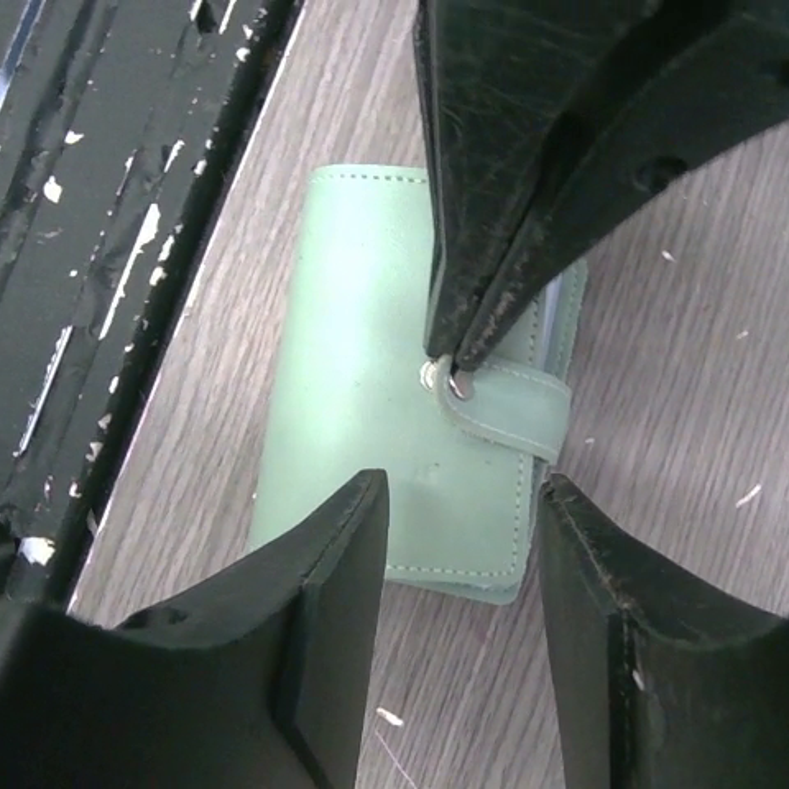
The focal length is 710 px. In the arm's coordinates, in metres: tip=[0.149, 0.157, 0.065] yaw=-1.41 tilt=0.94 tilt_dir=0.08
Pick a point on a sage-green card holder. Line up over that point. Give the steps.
Sage-green card holder: at (365, 411)
Where the gripper would land: (444, 481)
Offset right in the picture: about -0.020 m
Offset up in the picture: about 0.018 m
Picture right, in the arm's axes = (cos(yaw), sin(yaw)) = (cos(-1.41), sin(-1.41)) = (0.160, -0.987)
Picture up, in the arm's axes = (-sin(yaw), cos(yaw)) = (0.987, 0.160)
Move = offset right * picture right + offset up * picture up = -0.020 * (0.160, -0.987) + 0.018 * (0.987, 0.160) = (0.015, 0.023) m
Target = tip + move = (0.149, 0.157) + (0.015, 0.023) = (0.164, 0.180) m
Distance to move = sqrt(0.015^2 + 0.023^2) = 0.027 m
Lined up to begin with (within 0.02 m)? 0.027 >= 0.02, so no
